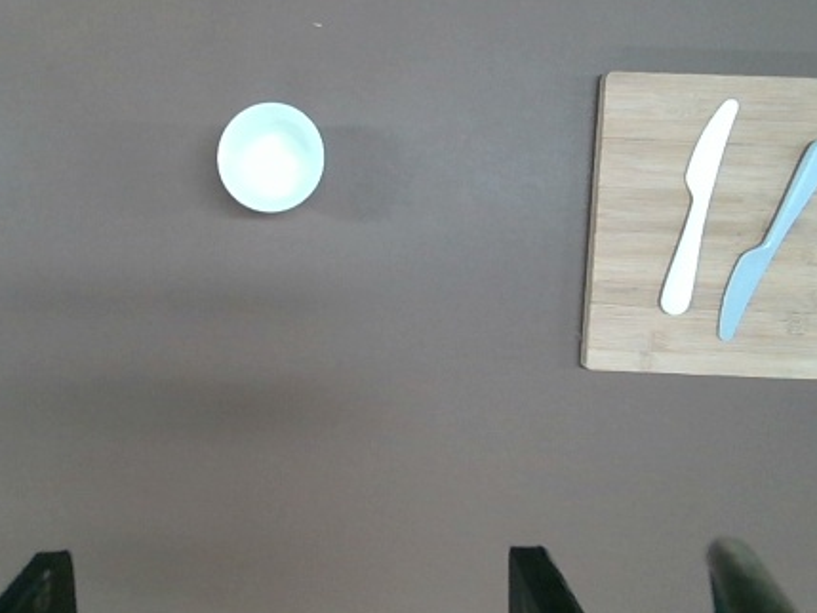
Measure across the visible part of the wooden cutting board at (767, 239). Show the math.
Physical size ≈ 23.7 cm
Edge pixels: (763, 375), (773, 78)
Size in the image = √((773 - 763)² + (375 - 78)²) = 297 px
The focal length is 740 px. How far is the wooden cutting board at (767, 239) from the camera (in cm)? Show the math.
Depth = focal length × physical size / size in the image = 740 × 23.7 / 297 = 59.1 cm
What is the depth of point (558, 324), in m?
0.61
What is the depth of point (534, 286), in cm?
60.9
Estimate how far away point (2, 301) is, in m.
0.62
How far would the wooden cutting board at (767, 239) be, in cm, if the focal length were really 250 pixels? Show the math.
Depth = focal length × physical size / size in the image = 250 × 23.7 / 297 = 19.9 cm
